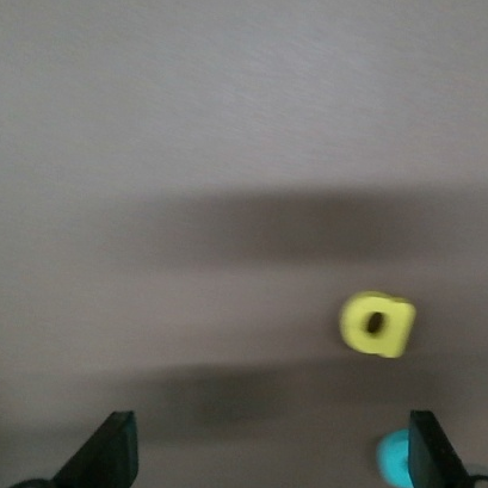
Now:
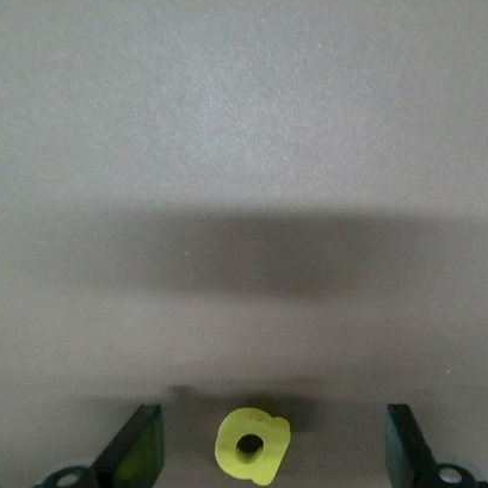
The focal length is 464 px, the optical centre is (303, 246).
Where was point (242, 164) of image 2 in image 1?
[341, 58]
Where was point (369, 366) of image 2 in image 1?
[477, 239]
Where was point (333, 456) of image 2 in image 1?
[451, 328]
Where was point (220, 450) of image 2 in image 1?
[350, 328]
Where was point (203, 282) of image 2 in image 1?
[316, 176]
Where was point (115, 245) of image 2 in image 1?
[233, 151]
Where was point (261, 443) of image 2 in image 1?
[385, 321]
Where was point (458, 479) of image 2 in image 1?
on the gripper
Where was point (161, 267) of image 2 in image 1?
[277, 167]
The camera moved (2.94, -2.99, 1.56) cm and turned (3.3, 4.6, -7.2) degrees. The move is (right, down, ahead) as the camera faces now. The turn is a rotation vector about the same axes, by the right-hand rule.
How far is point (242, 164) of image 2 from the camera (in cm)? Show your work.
Match in image 1: (341, 58)
Lens distortion: small
With the camera's turn undone = (341, 58) rotated by (-3.3, -4.6, 7.2) degrees = (324, 93)
Parallax in x = 324 - 242 = 82 px
Pixels from centre = 324 - 303 = 21 px
Depth = (focal length × move right - pixels from centre × move ahead) / parallax = (464 × 2.94 - 21 × 1.56) / 82 = (1364.16 - 32.76) / 82 = 1331.4 / 82 = 16.2 cm
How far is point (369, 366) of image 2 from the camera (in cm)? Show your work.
Match in image 1: (477, 239)
Lens distortion: small
With the camera's turn undone = (477, 239) rotated by (-3.3, -4.6, 7.2) degrees = (434, 285)
Parallax in y = 285 - 366 = -81 px
Pixels from centre = 285 - 246 = 39 px
Depth = (focal length × move down - pixels from centre × move ahead) / parallax = (464 × (-2.99) - 39 × 1.56) / (-81) = (-1387.36 - 60.84) / (-81) = -1448.2 / (-81) = 17.9 cm
